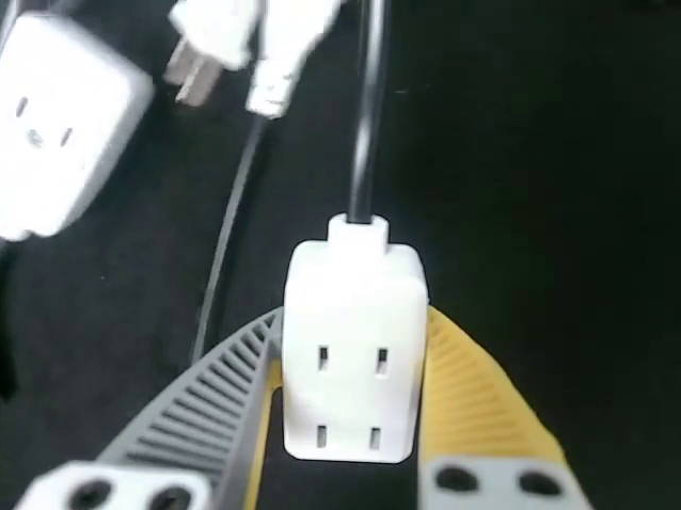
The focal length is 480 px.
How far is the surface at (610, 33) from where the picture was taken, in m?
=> 0.153 meters
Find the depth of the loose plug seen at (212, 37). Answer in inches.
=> 5.0 inches
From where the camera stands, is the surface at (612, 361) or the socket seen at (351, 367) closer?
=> the socket seen at (351, 367)
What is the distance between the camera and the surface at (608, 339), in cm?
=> 18.1 centimeters
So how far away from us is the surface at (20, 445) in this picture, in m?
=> 0.168 meters
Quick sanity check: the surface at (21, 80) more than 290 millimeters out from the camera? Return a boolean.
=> false
